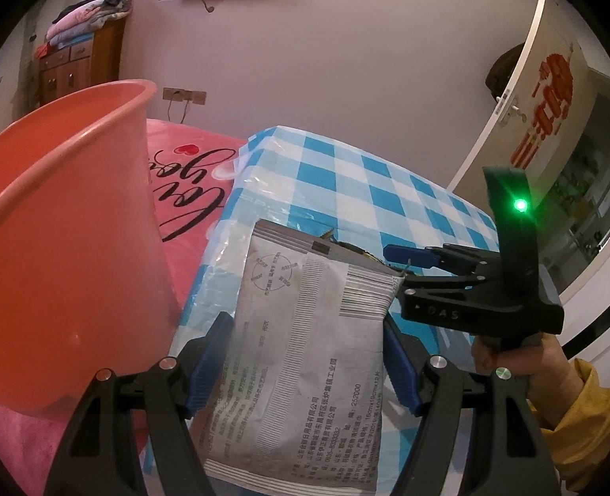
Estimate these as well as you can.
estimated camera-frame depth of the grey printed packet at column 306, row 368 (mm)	96
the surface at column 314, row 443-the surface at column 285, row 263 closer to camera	surface at column 314, row 443
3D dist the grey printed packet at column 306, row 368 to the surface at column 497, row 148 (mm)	1333
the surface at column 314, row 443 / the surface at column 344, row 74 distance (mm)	1435
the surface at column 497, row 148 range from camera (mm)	847
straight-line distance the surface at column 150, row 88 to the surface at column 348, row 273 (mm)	129
